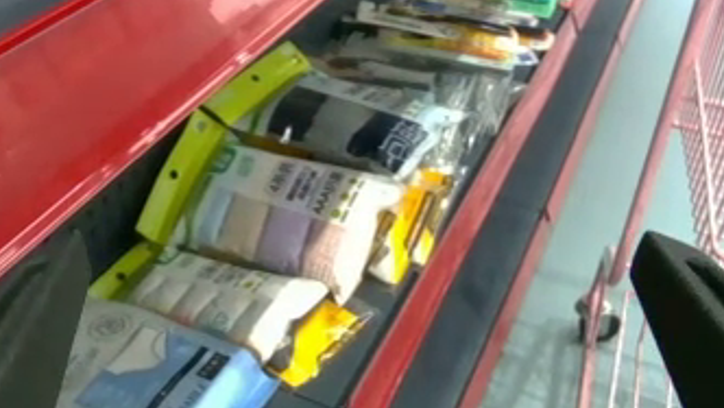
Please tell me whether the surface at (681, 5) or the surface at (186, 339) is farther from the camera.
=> The surface at (681, 5).
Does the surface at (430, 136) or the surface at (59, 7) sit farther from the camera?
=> The surface at (430, 136).
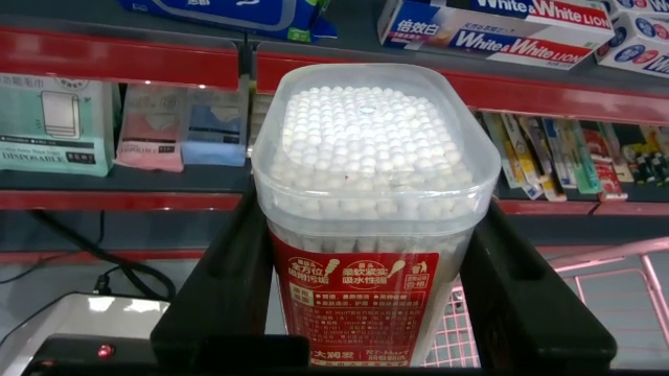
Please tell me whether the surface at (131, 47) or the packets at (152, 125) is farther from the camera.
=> The packets at (152, 125).
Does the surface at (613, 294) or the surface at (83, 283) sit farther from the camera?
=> The surface at (613, 294).
